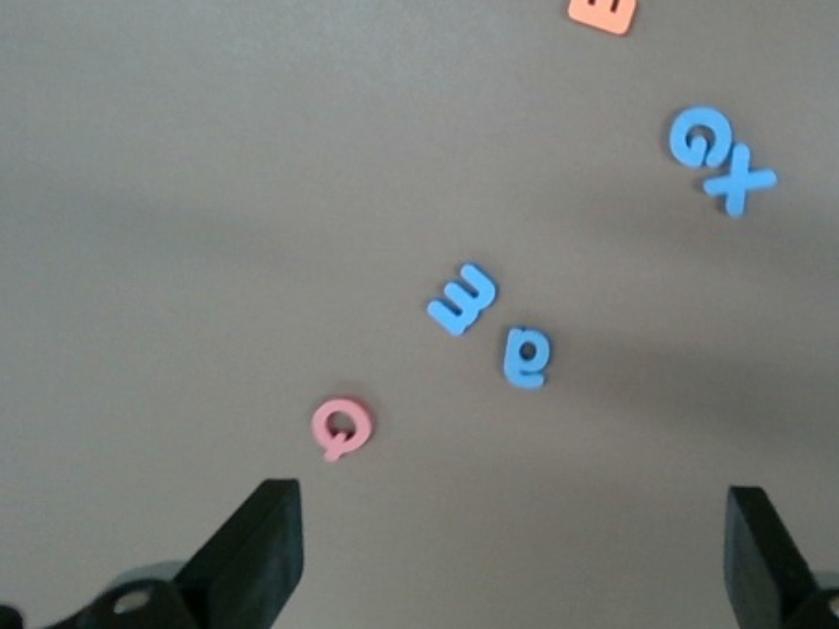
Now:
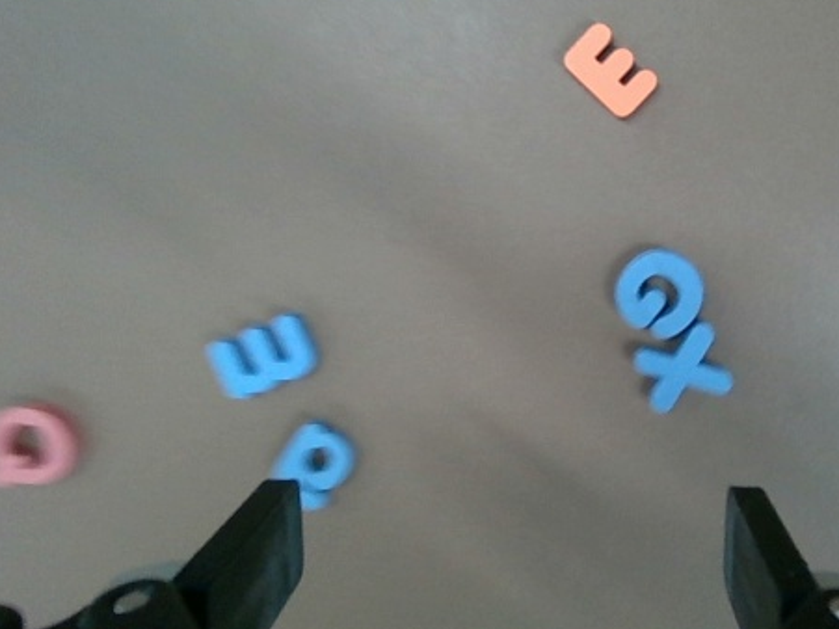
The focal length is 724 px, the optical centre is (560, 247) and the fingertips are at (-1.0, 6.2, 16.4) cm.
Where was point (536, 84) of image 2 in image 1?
[557, 39]
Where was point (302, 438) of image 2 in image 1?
[511, 342]
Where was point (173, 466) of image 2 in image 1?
[437, 399]
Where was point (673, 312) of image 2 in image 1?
[715, 145]
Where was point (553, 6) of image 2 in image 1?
out of view
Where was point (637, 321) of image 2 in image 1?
[694, 162]
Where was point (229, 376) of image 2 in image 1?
[449, 321]
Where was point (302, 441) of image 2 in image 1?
[512, 344]
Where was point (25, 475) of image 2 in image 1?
[346, 446]
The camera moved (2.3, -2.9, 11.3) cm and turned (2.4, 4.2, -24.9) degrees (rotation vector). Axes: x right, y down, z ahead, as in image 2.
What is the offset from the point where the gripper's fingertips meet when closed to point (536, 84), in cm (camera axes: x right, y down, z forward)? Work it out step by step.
Same point in image 1: (557, 39)
Lens distortion: small
Corrected for the turn = (557, 39) rotated by (-2.4, -4.2, 24.9) degrees = (586, 77)
Shift in x = 586 − 536 = 50 px
Pixels from centre = 586 − 560 = 26 px
Depth = (focal length × move right − pixels from centre × move ahead) / shift = (724 × 2.3 − 26 × 11.3) / 50 = (1665.2 − 293.8) / 50 = 1371.4 / 50 = 27.4 cm
Right of the camera = (x − centre x) × depth / focal length = (536 − 560) × 27.4 / 724 = -0.9 cm
Down from the camera = (y − centre y) × depth / focal length = (84 − 247) × 27.4 / 724 = -6.2 cm
Offset = (right, down, depth) − fingertips = (-0.9, -6.2, 27.4) − (-1.0, 6.2, 16.4) = (0.1, -12.4, 11.0) cm
Would closing now pinch that exact spot? no
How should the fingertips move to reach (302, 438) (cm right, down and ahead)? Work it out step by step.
Same point in image 1: (511, 342)
Lens distortion: small
Corrected for the turn = (511, 342) rotated by (-2.4, -4.2, 24.9) degrees = (416, 332)
Shift in x = 416 − 302 = 114 px
Pixels from centre = 416 − 560 = -144 px
Depth = (focal length × move right − pixels from centre × move ahead) / shift = (724 × 2.3 − (-144) × 11.3) / 114 = (1665.2 − (-1627.2)) / 114 = 3292.4 / 114 = 28.9 cm
Right of the camera = (x − centre x) × depth / focal length = (302 − 560) × 28.9 / 724 = -10.3 cm
Down from the camera = (y − centre y) × depth / focal length = (438 − 247) × 28.9 / 724 = 7.6 cm
Offset = (right, down, depth) − fingertips = (-10.3, 7.6, 28.9) − (-1.0, 6.2, 16.4) = (-9.3, 1.4, 12.5) cm
Would closing now pinch that exact spot? no
